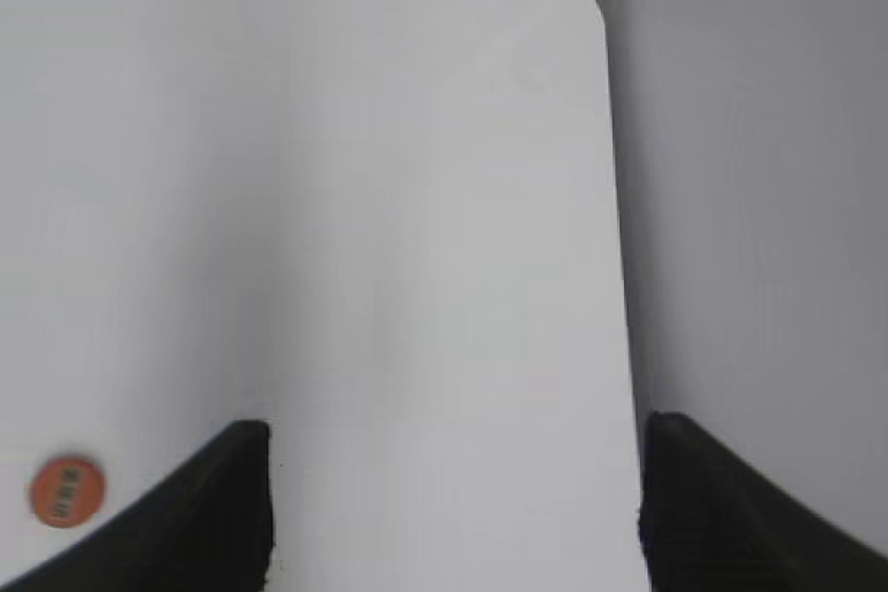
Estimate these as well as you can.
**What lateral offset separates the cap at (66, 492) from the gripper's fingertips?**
Left 16 centimetres.

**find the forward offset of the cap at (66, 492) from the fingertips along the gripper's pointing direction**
15 centimetres.

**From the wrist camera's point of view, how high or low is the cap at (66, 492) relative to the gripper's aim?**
Down 12 centimetres.

